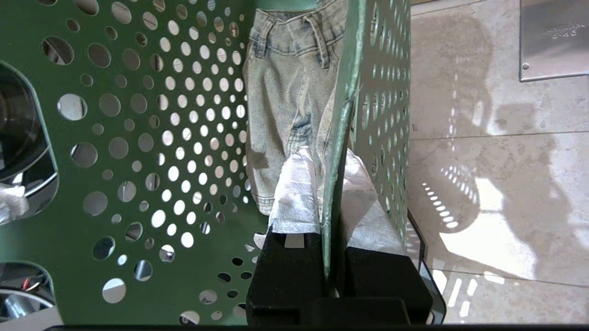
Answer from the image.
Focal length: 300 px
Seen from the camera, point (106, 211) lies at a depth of 17.8 cm.
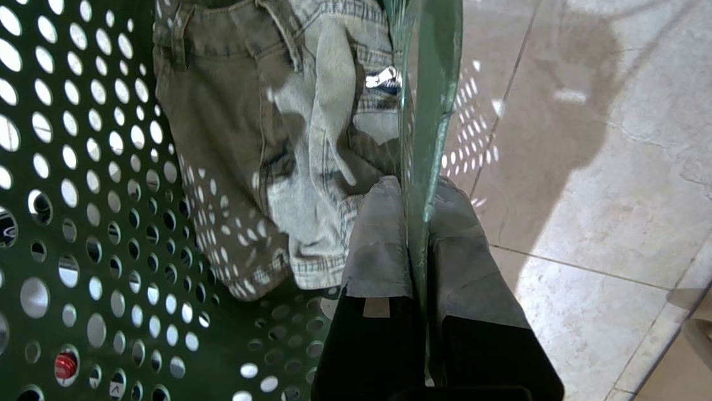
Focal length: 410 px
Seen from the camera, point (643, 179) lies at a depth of 53.3 cm.
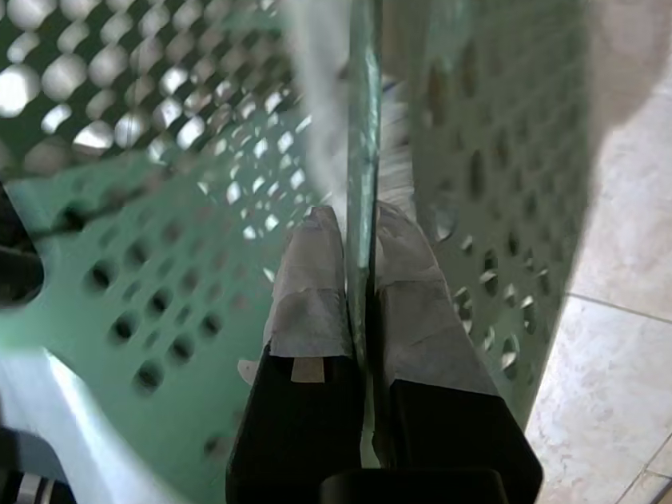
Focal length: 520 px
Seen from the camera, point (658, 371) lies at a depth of 58.8 cm.
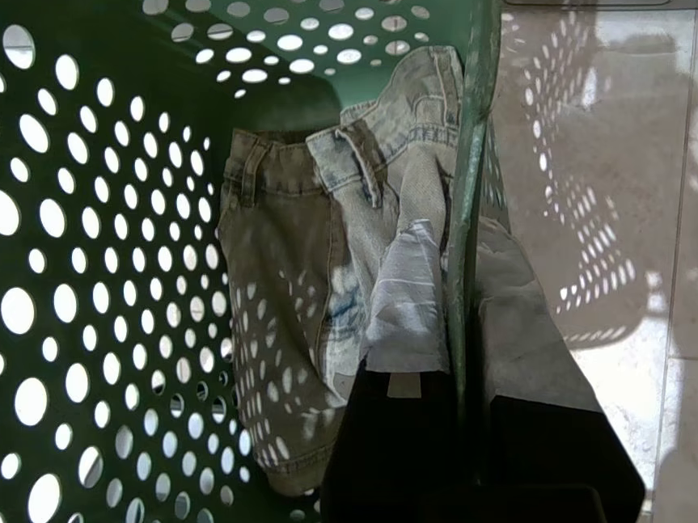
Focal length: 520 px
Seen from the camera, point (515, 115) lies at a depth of 57.8 cm.
